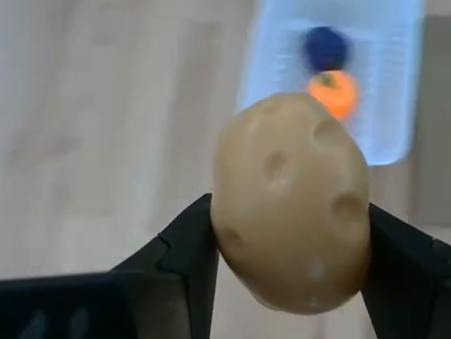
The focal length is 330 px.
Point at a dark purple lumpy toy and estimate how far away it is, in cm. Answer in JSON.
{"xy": [324, 44], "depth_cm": 35.6}
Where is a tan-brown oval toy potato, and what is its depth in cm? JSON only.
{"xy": [290, 203], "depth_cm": 7.7}
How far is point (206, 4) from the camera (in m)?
0.424
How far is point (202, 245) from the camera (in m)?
0.074
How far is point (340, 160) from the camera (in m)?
0.080
